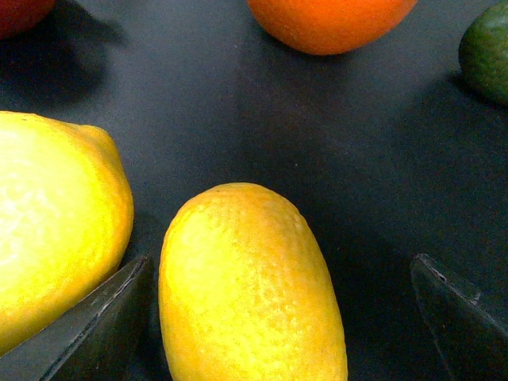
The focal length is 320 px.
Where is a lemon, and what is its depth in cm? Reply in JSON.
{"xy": [250, 285], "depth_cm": 7.6}
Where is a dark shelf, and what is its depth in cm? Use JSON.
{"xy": [317, 135], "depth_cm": 16.0}
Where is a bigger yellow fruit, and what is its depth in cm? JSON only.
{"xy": [47, 230], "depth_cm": 7.3}
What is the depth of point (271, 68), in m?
0.175
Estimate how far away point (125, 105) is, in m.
0.151
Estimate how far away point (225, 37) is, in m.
0.180
